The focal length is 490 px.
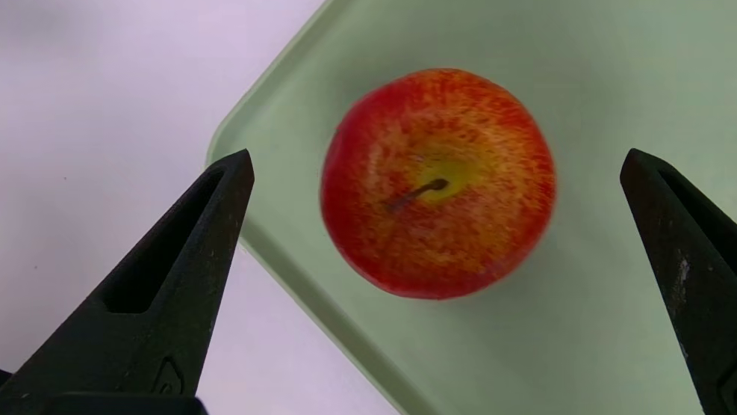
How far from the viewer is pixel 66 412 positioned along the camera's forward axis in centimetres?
5.8

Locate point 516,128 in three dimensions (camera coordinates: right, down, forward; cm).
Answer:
(4.3, -2.3, 13.6)

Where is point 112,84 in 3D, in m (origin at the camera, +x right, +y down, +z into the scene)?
(-0.130, -0.062, 0.249)

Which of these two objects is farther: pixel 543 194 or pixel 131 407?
pixel 543 194

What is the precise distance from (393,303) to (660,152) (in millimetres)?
126

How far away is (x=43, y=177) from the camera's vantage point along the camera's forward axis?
0.862ft

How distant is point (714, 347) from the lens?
0.079 meters

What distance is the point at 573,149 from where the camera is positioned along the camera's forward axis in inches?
7.56

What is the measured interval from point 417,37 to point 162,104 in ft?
0.428

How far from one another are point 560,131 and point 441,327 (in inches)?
3.78

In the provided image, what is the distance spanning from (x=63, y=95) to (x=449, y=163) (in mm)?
222

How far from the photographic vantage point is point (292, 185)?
224 mm

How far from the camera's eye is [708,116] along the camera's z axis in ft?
0.585

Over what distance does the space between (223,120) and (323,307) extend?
100 mm

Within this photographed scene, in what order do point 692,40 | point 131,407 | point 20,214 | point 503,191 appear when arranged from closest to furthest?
point 131,407 → point 503,191 → point 692,40 → point 20,214

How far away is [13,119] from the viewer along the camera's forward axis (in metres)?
0.266

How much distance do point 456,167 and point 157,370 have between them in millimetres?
95

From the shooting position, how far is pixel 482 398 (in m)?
0.207

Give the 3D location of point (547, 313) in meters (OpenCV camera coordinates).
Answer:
(0.074, 0.044, 0.198)

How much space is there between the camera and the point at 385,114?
14.3 cm

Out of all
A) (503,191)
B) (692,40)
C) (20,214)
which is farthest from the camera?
(20,214)

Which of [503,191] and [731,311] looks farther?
[503,191]

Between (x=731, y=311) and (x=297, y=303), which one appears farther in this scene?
(x=297, y=303)
